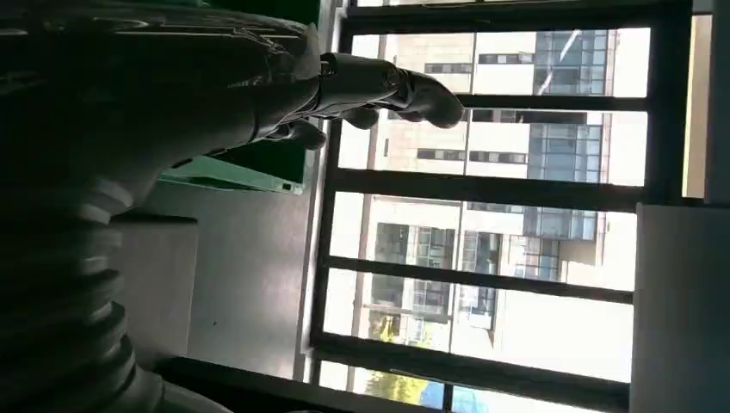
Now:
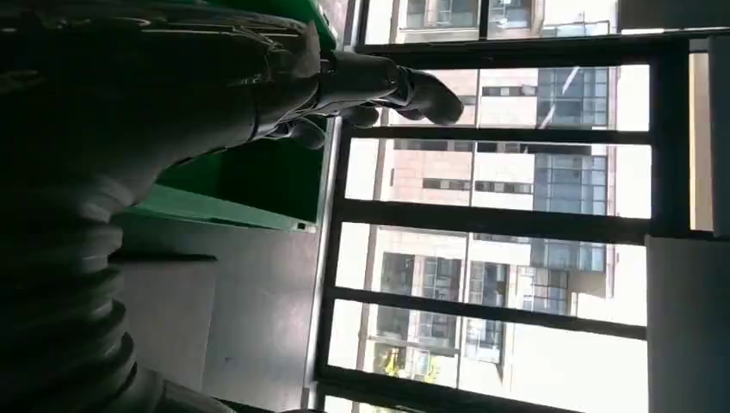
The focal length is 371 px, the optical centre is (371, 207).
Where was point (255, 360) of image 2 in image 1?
[244, 324]
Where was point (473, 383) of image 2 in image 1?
[465, 347]
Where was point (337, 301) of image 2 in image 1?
[331, 270]
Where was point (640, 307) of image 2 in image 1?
[628, 276]
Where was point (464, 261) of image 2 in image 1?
[458, 230]
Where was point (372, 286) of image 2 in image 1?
[366, 255]
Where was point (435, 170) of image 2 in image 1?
[429, 140]
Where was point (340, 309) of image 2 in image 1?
[334, 277]
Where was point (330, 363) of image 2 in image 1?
[325, 330]
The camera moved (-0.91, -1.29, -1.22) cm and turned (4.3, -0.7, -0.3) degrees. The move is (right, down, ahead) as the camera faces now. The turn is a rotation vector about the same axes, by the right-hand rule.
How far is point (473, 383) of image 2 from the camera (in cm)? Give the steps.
Match in image 1: (465, 347)
Lens distortion: small
With the camera's turn undone = (465, 347) rotated by (-4.3, 0.7, 0.3) degrees = (472, 381)
Shift in y = 381 − 383 = -2 px, too small to triangulate
Estimated depth ≈ 195.1 cm
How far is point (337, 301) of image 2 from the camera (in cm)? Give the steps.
Match in image 1: (331, 270)
Lens distortion: small
With the camera's turn undone = (331, 270) rotated by (-4.3, 0.7, 0.3) degrees = (335, 299)
Shift in x = 335 − 337 = -2 px, too small to triangulate
Estimated depth ≈ 225.2 cm
